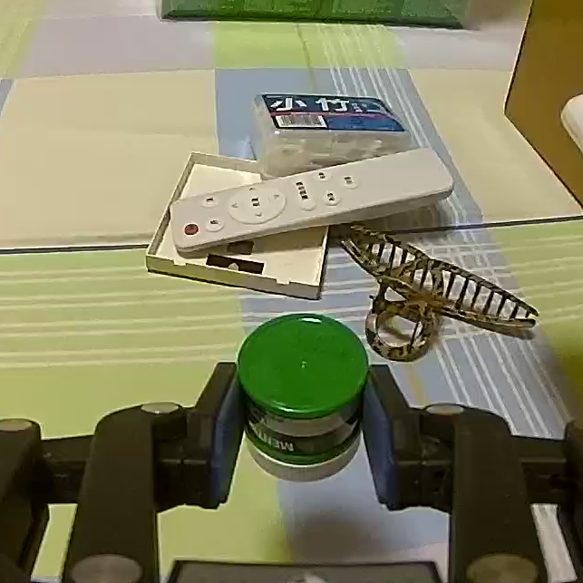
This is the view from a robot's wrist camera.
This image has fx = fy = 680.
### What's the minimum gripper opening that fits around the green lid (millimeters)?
28 mm

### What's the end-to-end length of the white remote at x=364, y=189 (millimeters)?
147 mm

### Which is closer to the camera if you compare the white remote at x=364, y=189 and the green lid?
the green lid

